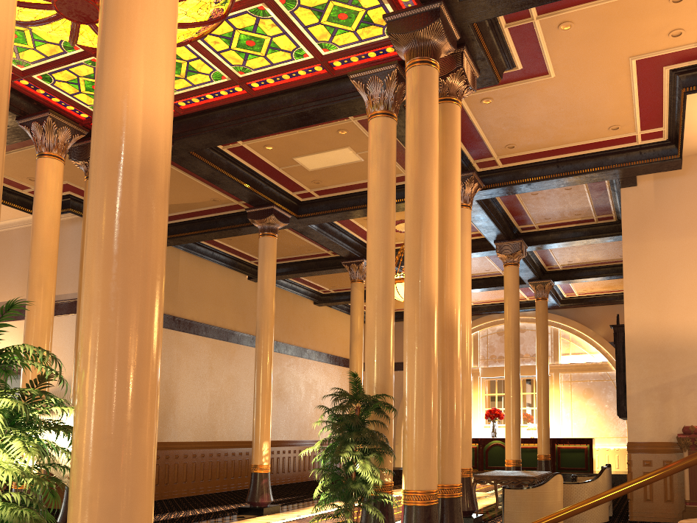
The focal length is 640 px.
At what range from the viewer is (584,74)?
8.83 metres

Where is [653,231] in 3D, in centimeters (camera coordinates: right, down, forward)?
(538, -53, 1123)

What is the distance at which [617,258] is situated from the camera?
56.0 feet

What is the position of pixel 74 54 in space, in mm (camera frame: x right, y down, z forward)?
(-3418, -2515, 8726)

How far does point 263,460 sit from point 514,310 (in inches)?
257

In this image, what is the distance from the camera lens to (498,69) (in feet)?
27.5

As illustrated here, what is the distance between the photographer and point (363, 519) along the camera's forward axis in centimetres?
697

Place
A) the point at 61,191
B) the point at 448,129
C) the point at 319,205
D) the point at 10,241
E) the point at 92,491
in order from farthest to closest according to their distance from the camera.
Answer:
the point at 10,241 → the point at 319,205 → the point at 61,191 → the point at 448,129 → the point at 92,491

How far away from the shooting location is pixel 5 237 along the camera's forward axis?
15.3 metres

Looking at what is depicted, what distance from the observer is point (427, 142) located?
6903mm

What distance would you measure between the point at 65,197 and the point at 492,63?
29.7ft

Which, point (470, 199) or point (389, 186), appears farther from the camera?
point (470, 199)

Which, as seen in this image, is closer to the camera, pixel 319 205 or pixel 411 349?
pixel 411 349

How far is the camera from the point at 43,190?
944 cm

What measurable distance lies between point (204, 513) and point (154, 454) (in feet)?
32.8

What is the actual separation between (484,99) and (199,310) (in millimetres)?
9737

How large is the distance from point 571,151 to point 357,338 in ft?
23.4

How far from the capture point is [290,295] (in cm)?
2061

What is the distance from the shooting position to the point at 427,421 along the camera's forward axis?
20.1 ft

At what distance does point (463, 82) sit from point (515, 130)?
2.77 meters

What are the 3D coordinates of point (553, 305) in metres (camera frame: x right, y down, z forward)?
(7.05, 1.47, 21.58)

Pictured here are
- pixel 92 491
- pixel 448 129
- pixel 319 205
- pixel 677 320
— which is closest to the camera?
pixel 92 491

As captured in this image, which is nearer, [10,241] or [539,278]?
[10,241]
